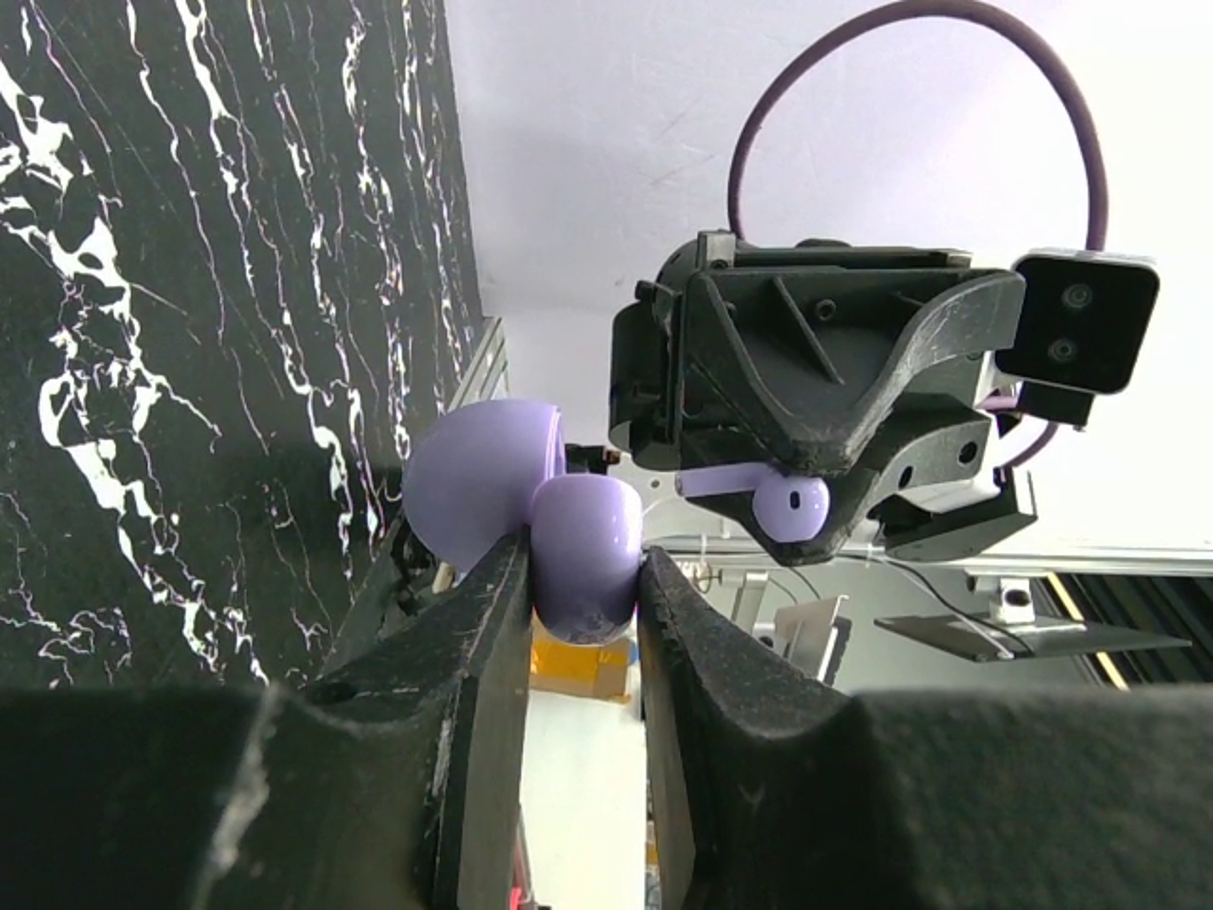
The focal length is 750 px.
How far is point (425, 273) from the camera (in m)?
0.574
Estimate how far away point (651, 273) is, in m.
0.773
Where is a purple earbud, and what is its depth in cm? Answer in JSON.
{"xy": [789, 501], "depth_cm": 15.4}
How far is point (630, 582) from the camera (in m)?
0.134
